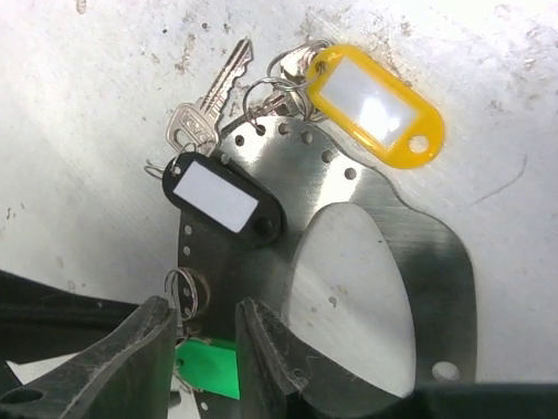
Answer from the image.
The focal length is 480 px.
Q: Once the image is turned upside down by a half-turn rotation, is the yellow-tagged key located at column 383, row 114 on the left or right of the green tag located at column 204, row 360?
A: left
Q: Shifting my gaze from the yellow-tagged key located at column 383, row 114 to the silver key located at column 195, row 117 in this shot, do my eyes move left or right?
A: left
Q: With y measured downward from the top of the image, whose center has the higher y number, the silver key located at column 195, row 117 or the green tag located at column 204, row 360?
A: the green tag
